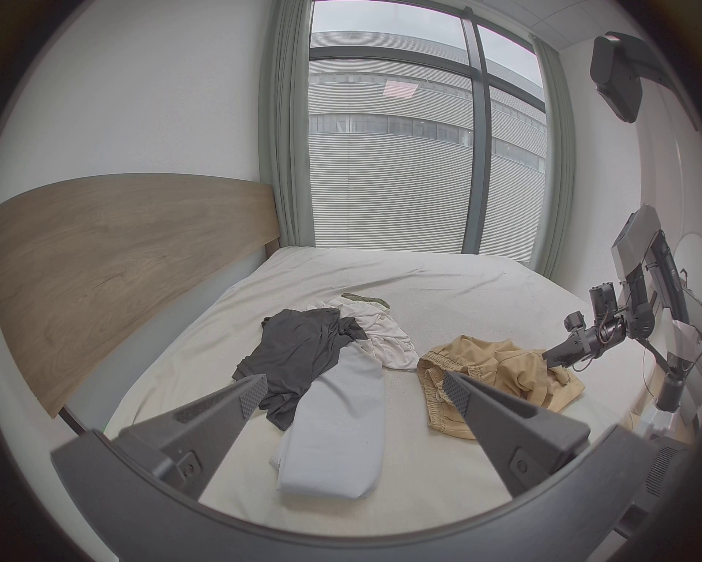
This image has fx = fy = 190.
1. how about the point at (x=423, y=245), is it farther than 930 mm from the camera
Yes.
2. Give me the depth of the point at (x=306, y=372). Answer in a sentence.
The point at (x=306, y=372) sits 35.8 cm from the camera.
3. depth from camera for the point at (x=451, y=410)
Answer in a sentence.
The z-distance from the camera to the point at (x=451, y=410) is 28.6 cm.
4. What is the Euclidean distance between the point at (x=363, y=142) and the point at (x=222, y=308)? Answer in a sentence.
As the crow flies, the point at (x=363, y=142) to the point at (x=222, y=308) is 144.7 cm.
